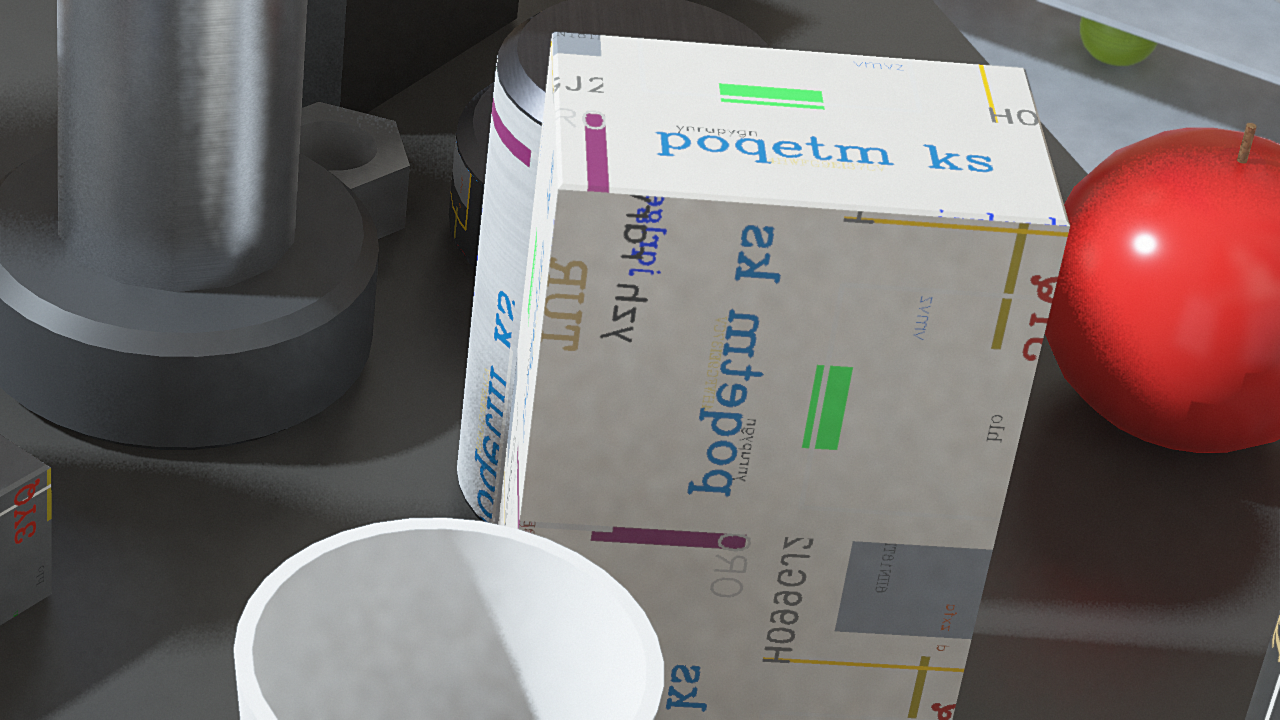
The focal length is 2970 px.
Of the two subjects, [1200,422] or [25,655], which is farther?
[1200,422]

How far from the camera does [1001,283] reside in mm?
565

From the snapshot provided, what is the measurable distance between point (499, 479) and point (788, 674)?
99 mm

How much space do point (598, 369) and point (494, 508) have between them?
12.8cm

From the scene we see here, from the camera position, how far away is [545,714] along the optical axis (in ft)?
1.803

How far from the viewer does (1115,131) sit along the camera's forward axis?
2348 millimetres

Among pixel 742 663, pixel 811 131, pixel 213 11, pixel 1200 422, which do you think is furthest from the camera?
pixel 1200 422

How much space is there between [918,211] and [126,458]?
240 mm

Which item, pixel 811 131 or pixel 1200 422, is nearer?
pixel 811 131

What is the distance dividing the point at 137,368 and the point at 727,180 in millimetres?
197

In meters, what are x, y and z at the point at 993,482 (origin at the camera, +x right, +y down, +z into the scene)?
(0.071, 0.025, 0.594)

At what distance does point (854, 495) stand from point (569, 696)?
83mm

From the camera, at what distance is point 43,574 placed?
2.171 feet

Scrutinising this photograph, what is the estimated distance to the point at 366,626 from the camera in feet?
1.780

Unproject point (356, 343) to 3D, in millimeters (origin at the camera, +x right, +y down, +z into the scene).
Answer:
(-70, -4, 731)

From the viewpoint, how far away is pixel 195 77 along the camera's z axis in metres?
0.674

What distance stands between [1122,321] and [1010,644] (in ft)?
0.284

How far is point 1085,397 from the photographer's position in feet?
2.452

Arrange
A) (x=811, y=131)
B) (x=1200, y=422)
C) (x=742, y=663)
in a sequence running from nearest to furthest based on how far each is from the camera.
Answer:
1. (x=811, y=131)
2. (x=742, y=663)
3. (x=1200, y=422)

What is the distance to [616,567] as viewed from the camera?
60.3 centimetres

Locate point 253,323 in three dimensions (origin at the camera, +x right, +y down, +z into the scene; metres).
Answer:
(-0.091, -0.009, 0.701)

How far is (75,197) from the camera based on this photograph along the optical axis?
2.311 feet

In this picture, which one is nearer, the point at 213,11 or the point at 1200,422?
the point at 213,11
